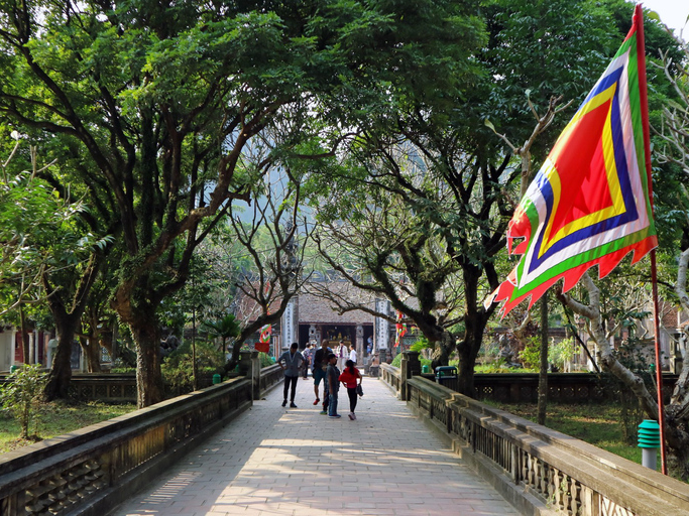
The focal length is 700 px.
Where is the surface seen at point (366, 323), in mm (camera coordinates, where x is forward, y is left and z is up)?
(50365, -1598, -4703)

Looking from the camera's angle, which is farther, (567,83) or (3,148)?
(3,148)

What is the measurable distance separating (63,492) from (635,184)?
539cm

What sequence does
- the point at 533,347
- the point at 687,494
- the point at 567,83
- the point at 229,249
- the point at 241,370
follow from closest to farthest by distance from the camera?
the point at 687,494 < the point at 567,83 < the point at 241,370 < the point at 533,347 < the point at 229,249

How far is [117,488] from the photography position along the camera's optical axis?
725 centimetres

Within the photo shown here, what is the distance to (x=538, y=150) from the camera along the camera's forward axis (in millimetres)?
12957

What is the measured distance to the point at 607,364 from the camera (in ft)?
28.2

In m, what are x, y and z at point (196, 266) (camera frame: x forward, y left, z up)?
(19.08, 4.08, -0.24)

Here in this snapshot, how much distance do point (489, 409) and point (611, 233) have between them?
478 cm

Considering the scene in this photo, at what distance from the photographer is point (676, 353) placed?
23.2 metres

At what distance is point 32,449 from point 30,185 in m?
4.35

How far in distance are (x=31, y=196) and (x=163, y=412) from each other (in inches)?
138

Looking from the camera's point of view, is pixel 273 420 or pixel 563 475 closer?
pixel 563 475

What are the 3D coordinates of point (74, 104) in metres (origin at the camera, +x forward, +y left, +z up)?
(13.60, 5.33, 3.03)

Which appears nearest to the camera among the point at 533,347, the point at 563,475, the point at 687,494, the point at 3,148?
the point at 687,494

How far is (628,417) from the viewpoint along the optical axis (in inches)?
520

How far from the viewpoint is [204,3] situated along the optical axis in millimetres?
11386

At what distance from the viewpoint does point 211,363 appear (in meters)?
20.7

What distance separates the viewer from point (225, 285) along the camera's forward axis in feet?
70.6

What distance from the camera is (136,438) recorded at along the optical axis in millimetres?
8341

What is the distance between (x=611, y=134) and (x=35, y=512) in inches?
214

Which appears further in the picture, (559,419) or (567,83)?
(559,419)

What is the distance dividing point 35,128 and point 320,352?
8849 millimetres
